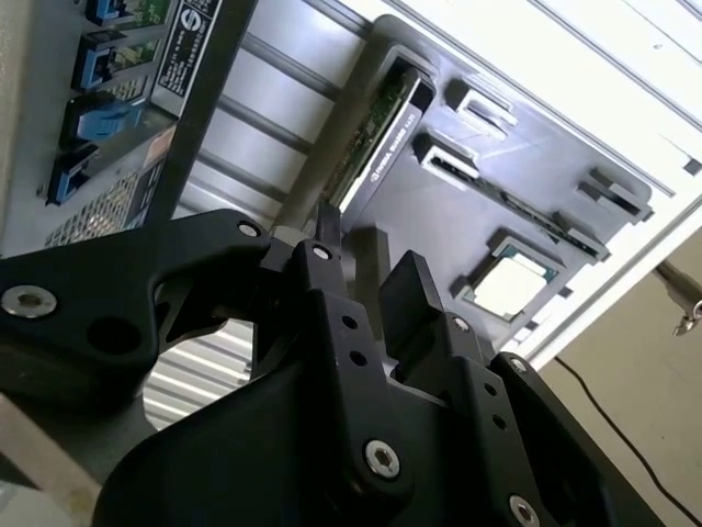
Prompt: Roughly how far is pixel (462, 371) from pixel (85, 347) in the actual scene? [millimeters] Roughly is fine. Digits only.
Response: 71

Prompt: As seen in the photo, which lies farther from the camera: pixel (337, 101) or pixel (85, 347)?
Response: pixel (337, 101)

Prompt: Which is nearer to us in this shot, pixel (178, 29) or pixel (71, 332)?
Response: pixel (71, 332)

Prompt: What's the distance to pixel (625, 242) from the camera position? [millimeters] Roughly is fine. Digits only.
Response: 318

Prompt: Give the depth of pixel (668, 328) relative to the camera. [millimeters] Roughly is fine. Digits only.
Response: 1427

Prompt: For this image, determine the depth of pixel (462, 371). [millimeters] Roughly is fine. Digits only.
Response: 94

